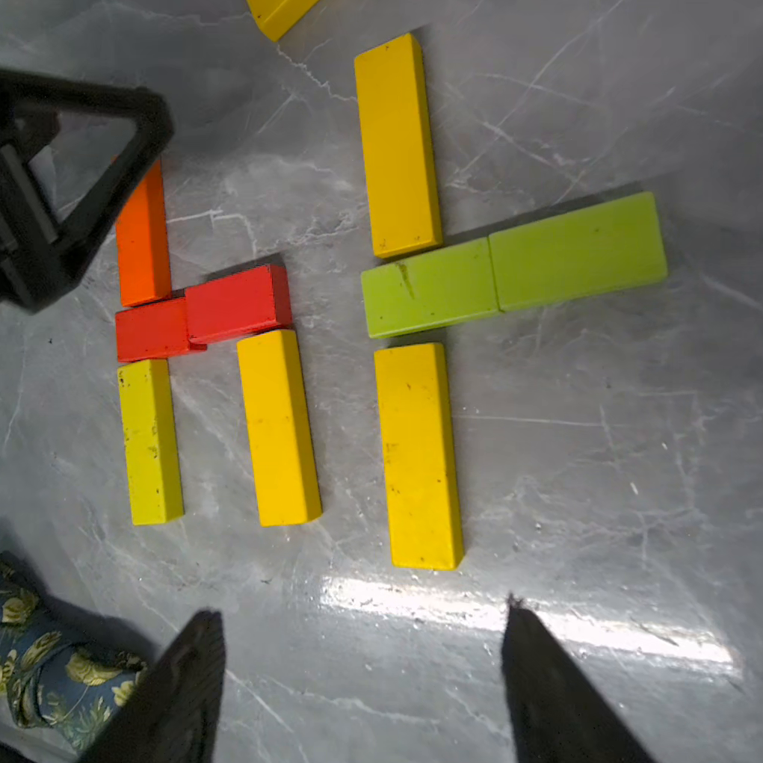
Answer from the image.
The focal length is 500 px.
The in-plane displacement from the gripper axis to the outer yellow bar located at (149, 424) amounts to 11.8 cm to the left and 7.9 cm down.
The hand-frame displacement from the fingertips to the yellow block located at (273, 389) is 3.8 cm to the left, 4.1 cm down and 15.6 cm forward.
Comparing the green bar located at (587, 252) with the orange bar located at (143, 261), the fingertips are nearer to the green bar.
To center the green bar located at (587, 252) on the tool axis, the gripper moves 8.9 cm to the right and 3.4 cm up.
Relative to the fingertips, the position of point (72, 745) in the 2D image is lower.
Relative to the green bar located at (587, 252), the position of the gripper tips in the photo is lower.
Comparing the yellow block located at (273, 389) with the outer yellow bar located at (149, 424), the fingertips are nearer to the yellow block.
